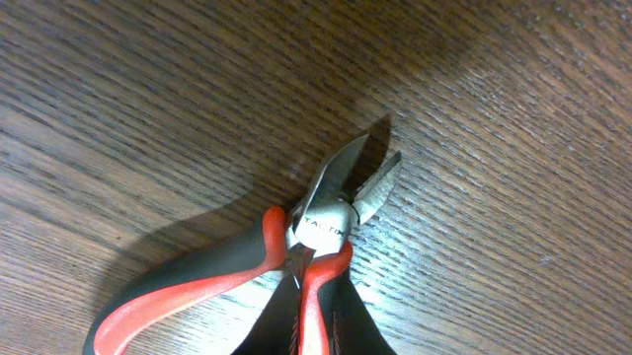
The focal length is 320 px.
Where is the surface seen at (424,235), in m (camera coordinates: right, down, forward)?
(0.031, 0.016, 0.088)

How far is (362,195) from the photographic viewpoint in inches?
3.04

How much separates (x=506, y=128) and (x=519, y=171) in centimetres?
1.3

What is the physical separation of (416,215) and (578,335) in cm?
8.2

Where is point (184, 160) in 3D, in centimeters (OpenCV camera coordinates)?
(-3.1, -0.4, 7.7)

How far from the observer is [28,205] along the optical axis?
8.3 centimetres

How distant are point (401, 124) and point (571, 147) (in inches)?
1.66

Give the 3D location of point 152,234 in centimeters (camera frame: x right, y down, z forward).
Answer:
(-4.4, 1.6, 8.8)

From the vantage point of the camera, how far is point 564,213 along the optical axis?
0.085 metres

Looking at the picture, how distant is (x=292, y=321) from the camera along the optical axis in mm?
69

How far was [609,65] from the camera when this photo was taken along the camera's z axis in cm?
6.8

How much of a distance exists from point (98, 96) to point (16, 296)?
7.7 centimetres

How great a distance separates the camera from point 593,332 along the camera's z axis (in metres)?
0.109

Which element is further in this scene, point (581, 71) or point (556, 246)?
point (556, 246)

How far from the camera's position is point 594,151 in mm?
77

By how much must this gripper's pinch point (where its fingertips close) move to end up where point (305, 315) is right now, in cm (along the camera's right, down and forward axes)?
(-0.2, -0.1, -1.8)

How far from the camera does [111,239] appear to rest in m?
0.089

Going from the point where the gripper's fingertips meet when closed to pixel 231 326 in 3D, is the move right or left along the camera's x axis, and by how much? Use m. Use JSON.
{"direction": "left", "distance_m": 0.027}

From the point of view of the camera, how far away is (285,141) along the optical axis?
75 mm

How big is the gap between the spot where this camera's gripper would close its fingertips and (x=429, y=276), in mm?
35

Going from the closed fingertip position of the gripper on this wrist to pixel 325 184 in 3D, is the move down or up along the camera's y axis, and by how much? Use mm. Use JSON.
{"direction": "up", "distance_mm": 33}

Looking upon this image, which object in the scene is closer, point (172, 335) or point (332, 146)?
point (332, 146)

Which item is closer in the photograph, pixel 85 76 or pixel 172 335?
pixel 85 76

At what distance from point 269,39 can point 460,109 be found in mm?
45
